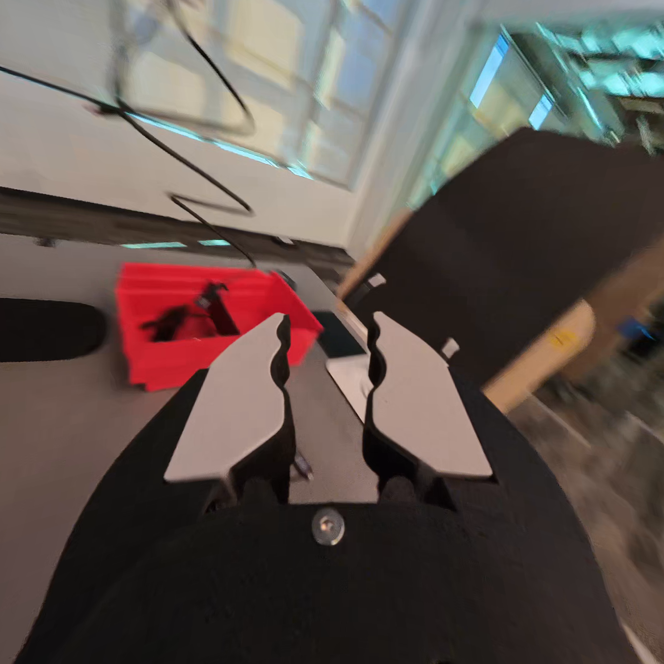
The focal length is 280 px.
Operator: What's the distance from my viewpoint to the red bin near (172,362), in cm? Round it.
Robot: 39 cm
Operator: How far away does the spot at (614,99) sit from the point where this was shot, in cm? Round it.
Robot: 367 cm
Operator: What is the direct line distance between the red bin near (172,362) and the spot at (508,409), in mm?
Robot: 2393 mm
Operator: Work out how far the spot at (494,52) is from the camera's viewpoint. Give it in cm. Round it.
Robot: 331 cm
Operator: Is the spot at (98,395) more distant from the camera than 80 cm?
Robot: no
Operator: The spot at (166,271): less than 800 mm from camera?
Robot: yes
